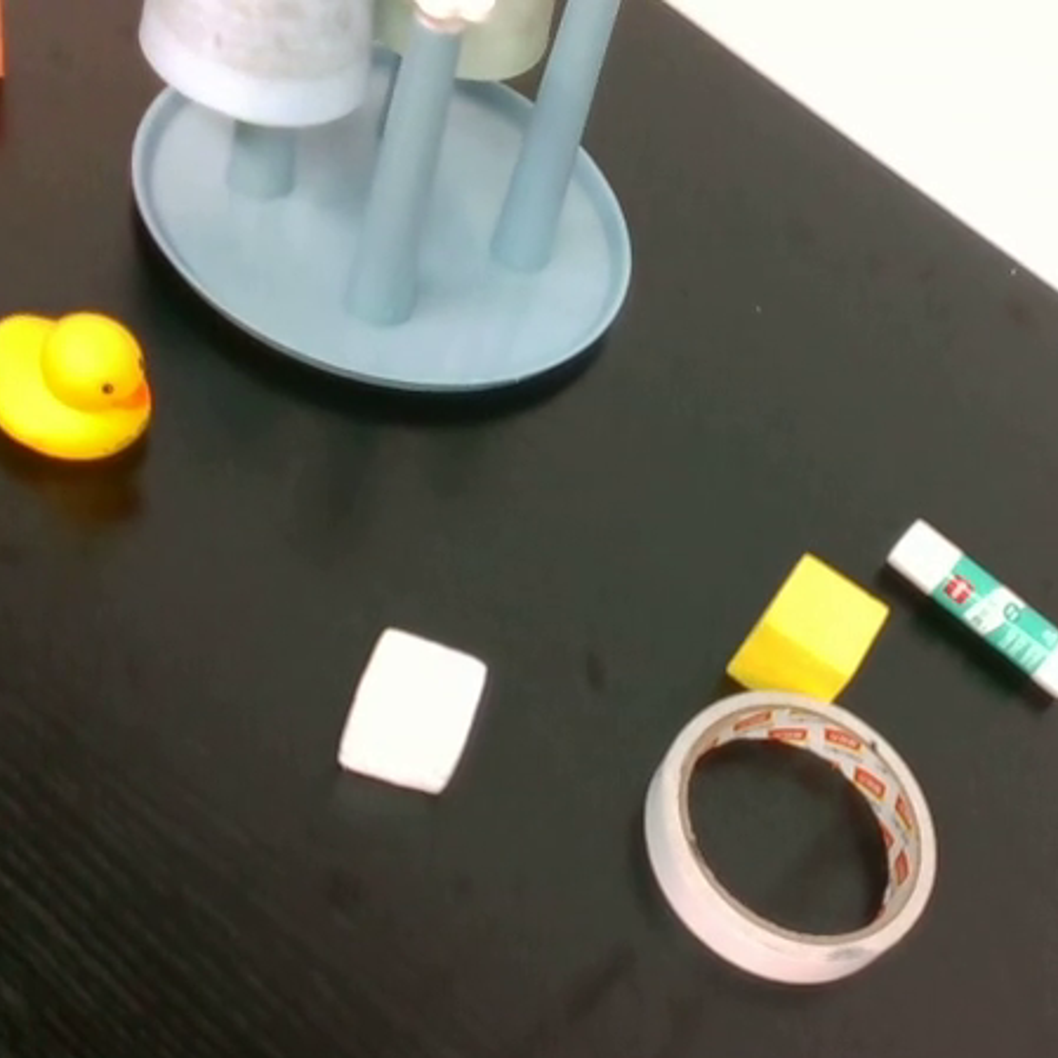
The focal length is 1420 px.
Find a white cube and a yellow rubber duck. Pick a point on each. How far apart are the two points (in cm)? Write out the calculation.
White cube: at (413, 712), depth: about 42.3 cm
Yellow rubber duck: at (67, 385), depth: about 44.4 cm
Gap in the image plane: about 14.9 cm
Depth gap = 44.4 - 42.3 = 2.1 cm
Straight-line distance = sqrt(gap in the image plane^2 + depth gap^2) = sqrt(14.9^2 + 2.1^2) = 15.0 cm
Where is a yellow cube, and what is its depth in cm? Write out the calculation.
Location: (807, 632)
Opposite edges: (777, 690), (851, 580)
Size in the image = sqrt((851 - 777)^2 + (690 - 580)^2) = 133 px
Actual size: about 4.6 cm
Depth = focal length * actual size / size in the image = 1420 * 4.6 / 133 = 49.1 cm
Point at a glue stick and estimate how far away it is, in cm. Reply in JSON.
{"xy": [990, 609], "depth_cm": 53.7}
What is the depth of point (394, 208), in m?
0.500
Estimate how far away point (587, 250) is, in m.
0.594
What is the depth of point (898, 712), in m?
0.514
